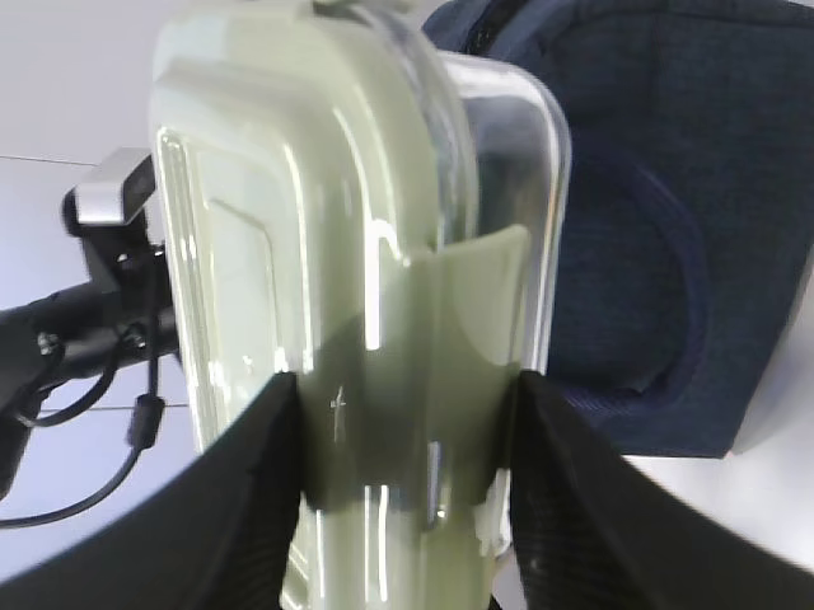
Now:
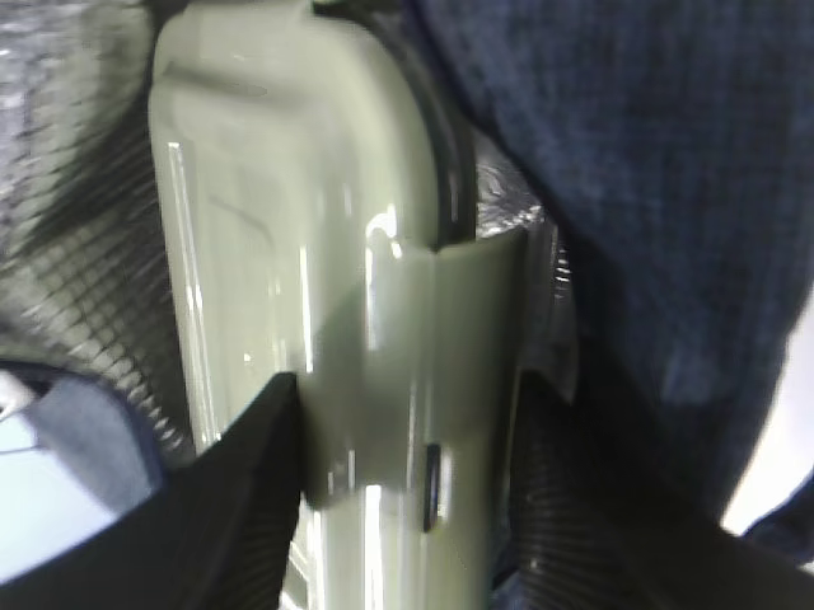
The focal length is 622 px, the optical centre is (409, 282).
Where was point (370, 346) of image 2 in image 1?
moved
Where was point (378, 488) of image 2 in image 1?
moved
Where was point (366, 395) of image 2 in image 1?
moved
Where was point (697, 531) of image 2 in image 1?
on the gripper
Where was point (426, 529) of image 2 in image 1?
moved
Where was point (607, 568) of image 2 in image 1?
on the gripper
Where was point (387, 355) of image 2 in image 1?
moved
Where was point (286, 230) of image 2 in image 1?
moved
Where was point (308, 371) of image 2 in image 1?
moved
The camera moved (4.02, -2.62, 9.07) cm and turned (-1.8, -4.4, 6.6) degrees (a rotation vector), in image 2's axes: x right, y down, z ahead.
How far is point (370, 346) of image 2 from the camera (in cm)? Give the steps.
Match in image 1: it moved, so can't triangulate
Estimated depth: about 9.6 cm
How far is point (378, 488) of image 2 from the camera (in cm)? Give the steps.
Match in image 1: it moved, so can't triangulate
Estimated depth: about 10.4 cm
